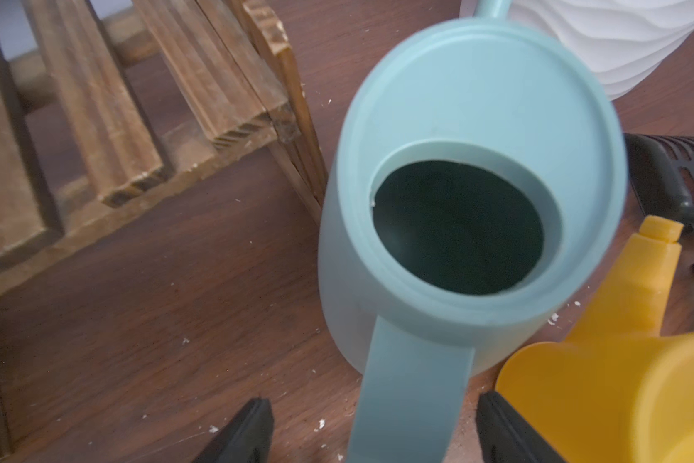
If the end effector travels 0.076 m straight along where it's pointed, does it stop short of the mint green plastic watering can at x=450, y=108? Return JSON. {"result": false}
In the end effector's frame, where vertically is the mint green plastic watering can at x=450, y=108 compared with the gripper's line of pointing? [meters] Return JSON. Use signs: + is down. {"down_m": -0.086}
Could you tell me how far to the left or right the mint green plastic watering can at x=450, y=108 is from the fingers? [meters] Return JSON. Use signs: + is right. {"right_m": 0.026}
